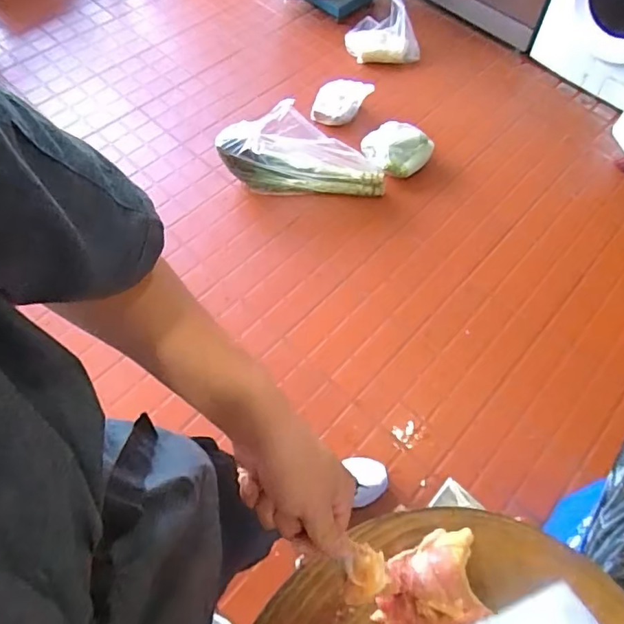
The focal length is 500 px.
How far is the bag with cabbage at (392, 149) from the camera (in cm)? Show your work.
Edges: (372, 131), (420, 171)
Actual span ≈ 23.9 cm
Span in pixels = √((420 - 372)² + (171 - 131)²) = 62 px
Depth = focal length · actual span / span in pixels = 500 · 23.9 / 62 = 192.7 cm
